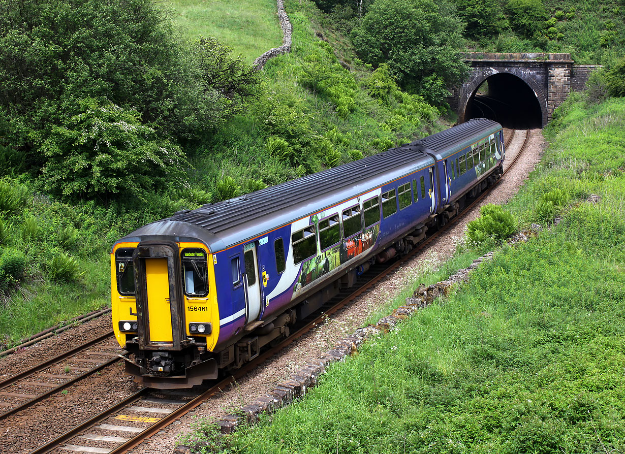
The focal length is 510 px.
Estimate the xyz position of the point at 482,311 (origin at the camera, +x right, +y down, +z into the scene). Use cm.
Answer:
(344, 170, 1030)

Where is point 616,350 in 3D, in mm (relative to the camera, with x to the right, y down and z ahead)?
(4747, 1931, 7965)

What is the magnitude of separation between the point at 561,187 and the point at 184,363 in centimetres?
1515

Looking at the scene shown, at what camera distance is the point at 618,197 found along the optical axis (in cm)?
1572

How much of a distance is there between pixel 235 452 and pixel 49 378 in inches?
208

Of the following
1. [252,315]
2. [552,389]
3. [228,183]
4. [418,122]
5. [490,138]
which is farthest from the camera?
[418,122]

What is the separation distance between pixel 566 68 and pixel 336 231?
3642 cm

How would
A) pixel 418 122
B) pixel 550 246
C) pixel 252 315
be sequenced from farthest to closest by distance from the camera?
pixel 418 122, pixel 550 246, pixel 252 315

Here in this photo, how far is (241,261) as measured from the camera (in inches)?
372

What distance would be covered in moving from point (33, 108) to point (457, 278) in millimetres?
13565

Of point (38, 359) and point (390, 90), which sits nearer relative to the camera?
point (38, 359)

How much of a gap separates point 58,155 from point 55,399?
8763mm

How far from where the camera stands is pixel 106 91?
1622 centimetres

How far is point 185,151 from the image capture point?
21.2 metres

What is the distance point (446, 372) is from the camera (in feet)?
26.3

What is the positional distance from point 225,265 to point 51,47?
10.5 meters

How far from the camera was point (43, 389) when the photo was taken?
955cm

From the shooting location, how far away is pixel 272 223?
10.3 meters

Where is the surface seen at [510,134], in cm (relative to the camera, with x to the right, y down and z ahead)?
(1585, -739, 4088)

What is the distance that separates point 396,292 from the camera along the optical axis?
13836 millimetres

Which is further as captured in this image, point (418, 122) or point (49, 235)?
point (418, 122)

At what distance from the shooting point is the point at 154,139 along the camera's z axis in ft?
57.6

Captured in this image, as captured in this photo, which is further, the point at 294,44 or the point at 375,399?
the point at 294,44
